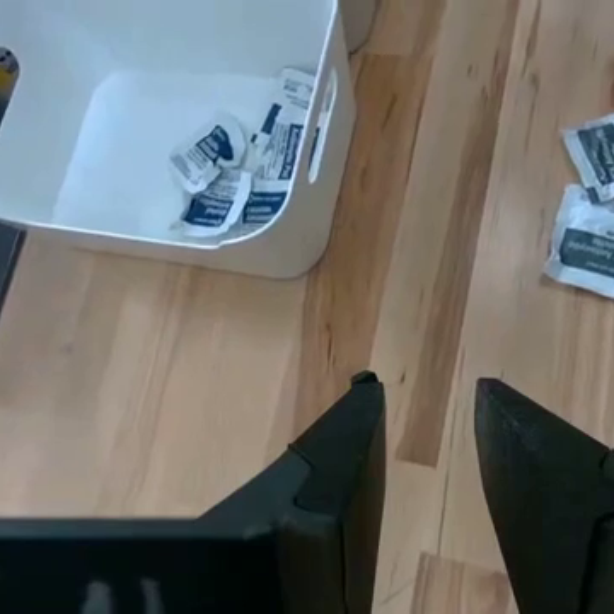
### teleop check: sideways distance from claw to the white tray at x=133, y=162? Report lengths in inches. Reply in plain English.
The left/right displacement of the white tray relative to the tool tip is 6 inches left.

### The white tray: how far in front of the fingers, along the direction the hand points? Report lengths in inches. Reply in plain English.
Counting only the direction the gripper points, the white tray is ahead of the jaw tips by 10 inches.

